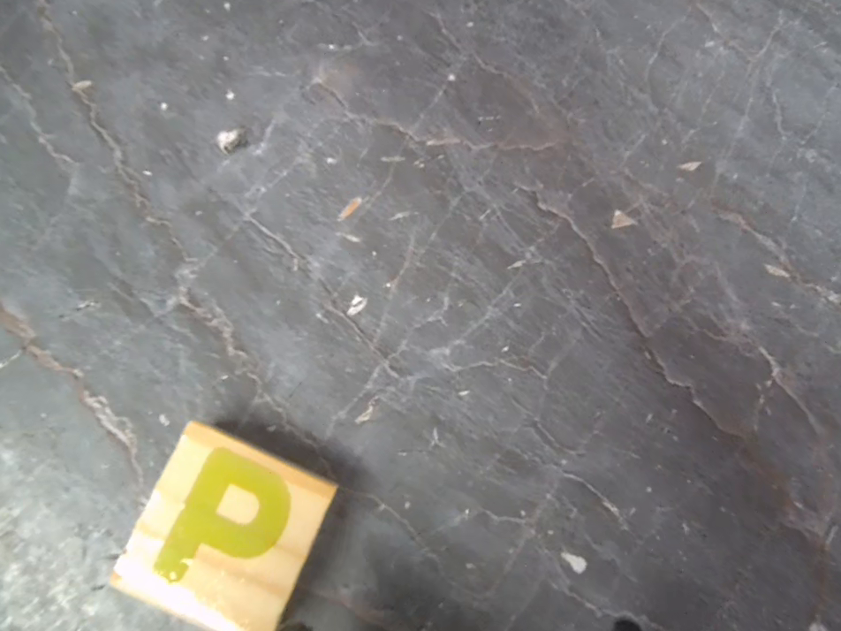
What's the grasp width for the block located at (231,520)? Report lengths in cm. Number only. 2.9
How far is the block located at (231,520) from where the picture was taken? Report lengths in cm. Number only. 10.8
